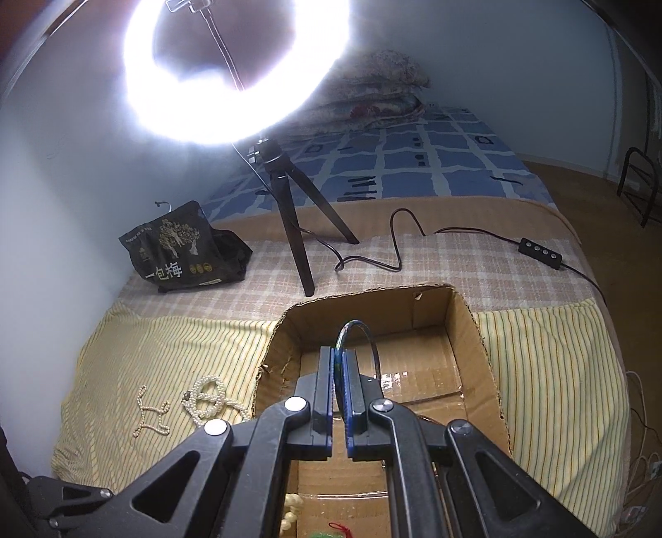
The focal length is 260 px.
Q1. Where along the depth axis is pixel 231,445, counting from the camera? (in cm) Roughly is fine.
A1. 6 cm.

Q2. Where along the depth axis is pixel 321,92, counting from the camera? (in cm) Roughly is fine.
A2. 76 cm.

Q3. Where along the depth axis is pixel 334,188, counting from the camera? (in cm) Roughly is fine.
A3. 56 cm.

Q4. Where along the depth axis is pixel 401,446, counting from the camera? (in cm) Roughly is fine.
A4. 6 cm.

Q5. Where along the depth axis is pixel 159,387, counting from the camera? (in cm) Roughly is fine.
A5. 29 cm.

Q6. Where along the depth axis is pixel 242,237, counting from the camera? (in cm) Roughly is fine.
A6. 48 cm.

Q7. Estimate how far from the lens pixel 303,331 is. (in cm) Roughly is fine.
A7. 25 cm.

